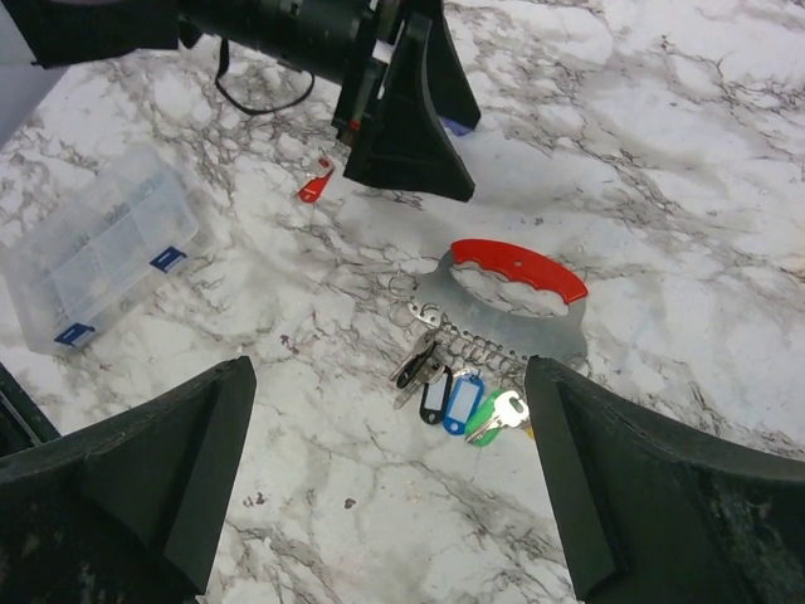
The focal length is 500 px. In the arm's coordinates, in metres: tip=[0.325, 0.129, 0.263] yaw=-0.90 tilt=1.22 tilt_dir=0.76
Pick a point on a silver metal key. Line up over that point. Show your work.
Silver metal key: pixel (510, 414)
Spot straight below the gripper: (480, 435)
Error right in the picture ≈ 0.023 m
Error up in the picture ≈ 0.015 m
Picture right, in the arm's axes = (cos(yaw), sin(yaw)) = (cos(-0.90), sin(-0.90)) = (0.622, -0.783)
Picture up, in the arm's axes = (-sin(yaw), cos(yaw)) = (0.783, 0.622)
Move = error right * picture right + error up * picture up = 0.023 * (0.622, -0.783) + 0.015 * (0.783, 0.622) = (0.026, -0.009) m
Goal = tip + move = (0.325, 0.129) + (0.026, -0.009) = (0.351, 0.120) m
Length of the move = sqrt(0.026^2 + (-0.009)^2) = 0.028 m
Already lined up (within 0.02 m)? 0.028 >= 0.02, so no
